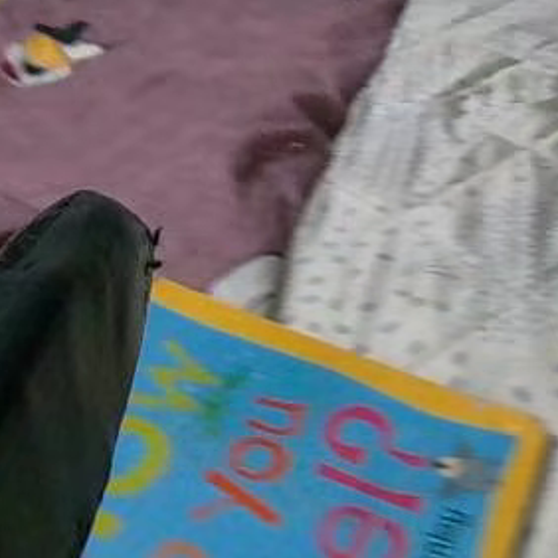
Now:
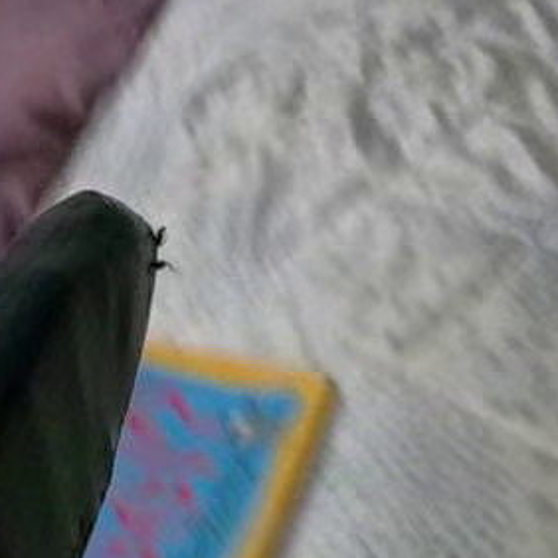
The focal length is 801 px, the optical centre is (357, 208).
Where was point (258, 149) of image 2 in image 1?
[528, 156]
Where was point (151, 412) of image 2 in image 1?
[458, 429]
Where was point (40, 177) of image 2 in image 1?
[309, 171]
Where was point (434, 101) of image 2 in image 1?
out of view
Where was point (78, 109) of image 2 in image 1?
[338, 104]
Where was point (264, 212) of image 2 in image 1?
[544, 223]
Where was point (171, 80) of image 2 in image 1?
[422, 76]
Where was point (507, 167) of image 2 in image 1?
out of view
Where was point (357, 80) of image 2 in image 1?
out of view
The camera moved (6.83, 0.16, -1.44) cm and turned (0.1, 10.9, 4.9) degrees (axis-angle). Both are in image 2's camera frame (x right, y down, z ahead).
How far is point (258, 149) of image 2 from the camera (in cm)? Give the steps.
In image 1: (528, 156)
Lens distortion: small
Without the rotation = (528, 156) rotated by (-0.1, -10.9, -4.9) degrees = (368, 151)
Disparity in x = 368 − 258 = 110 px
Pixels from centre = 368 − 357 = 11 px
Depth = (focal length × move right − pixels from centre × move ahead) / disparity = (801 × 6.83 − 11 × (-1.44)) / 110 = (5470.83 − (-15.84)) / 110 = 5486.67 / 110 = 49.9 cm
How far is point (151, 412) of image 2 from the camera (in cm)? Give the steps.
In image 1: (458, 429)
Lens distortion: small
Without the rotation = (458, 429) rotated by (-0.1, -10.9, -4.9) degrees = (324, 426)
Disparity in x = 324 − 151 = 173 px
Pixels from centre = 324 − 357 = -33 px
Depth = (focal length × move right − pixels from centre × move ahead) / disparity = (801 × 6.83 − (-33) × (-1.44)) / 173 = (5470.83 − 47.52) / 173 = 5423.31 / 173 = 31.3 cm
